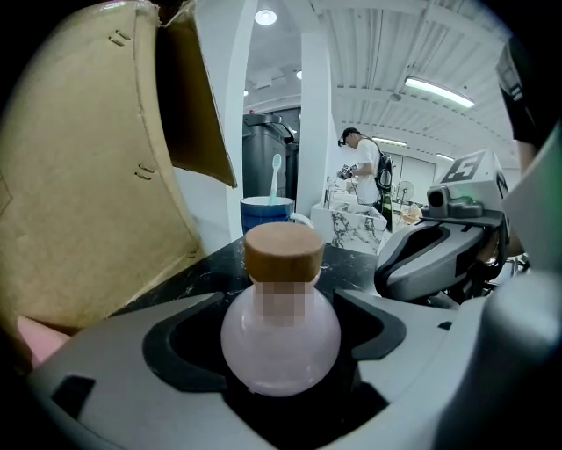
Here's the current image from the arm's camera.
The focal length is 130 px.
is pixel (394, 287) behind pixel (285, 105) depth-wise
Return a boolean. false
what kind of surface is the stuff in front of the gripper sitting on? It's a dark, black tabletop with a marbled look.
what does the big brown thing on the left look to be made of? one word Cardboard
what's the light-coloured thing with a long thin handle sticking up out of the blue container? It looks like a toothbrush.
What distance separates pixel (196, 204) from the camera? 23.0 inches
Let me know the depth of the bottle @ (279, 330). 2.4 inches
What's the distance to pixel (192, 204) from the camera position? 23.5 inches
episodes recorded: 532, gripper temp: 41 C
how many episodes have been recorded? 532 episodes
